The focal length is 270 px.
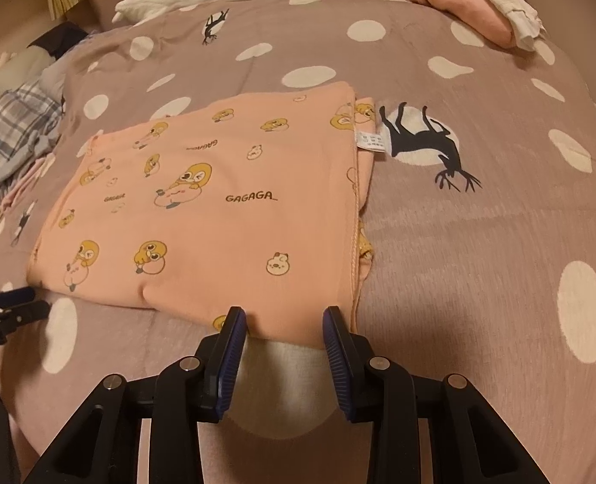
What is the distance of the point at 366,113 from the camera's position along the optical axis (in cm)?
18.9

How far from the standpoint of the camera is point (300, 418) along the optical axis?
100 millimetres

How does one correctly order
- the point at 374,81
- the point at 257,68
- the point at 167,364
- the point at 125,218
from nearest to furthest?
the point at 167,364 < the point at 125,218 < the point at 374,81 < the point at 257,68

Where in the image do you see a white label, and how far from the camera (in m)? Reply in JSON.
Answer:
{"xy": [373, 143], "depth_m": 0.172}

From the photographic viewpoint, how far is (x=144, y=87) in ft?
1.378

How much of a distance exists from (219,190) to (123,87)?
1.783 feet

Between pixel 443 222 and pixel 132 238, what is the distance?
204 millimetres

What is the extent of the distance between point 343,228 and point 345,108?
0.111m

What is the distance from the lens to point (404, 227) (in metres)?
0.143

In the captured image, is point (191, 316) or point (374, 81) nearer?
point (191, 316)

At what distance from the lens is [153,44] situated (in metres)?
0.420

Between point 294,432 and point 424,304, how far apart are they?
8.6cm

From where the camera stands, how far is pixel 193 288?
13.9 centimetres

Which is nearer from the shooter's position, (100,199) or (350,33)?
(100,199)

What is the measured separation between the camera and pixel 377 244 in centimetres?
14.1

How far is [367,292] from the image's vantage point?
0.128 meters

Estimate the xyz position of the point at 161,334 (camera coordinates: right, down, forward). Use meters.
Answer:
(-0.078, 0.053, 0.132)

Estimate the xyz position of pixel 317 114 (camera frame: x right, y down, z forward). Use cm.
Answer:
(1.7, -10.3, 19.8)
